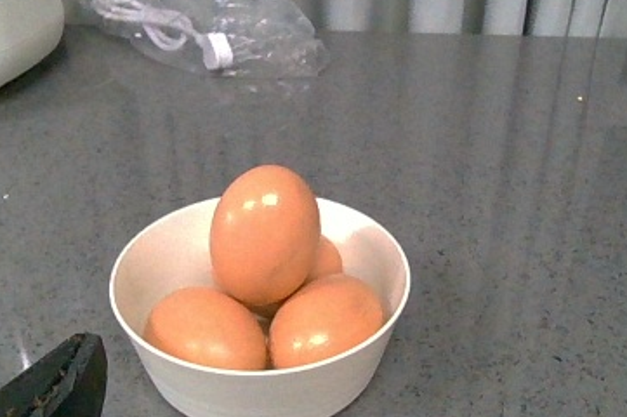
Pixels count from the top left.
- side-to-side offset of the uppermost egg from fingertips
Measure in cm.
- 2.8 centimeters to the left
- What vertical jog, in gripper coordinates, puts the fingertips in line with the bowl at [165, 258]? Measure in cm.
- 10.1 centimeters down
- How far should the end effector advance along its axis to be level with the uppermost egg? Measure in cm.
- 14.7 centimeters
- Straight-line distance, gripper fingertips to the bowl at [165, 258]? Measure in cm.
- 21.4 centimeters
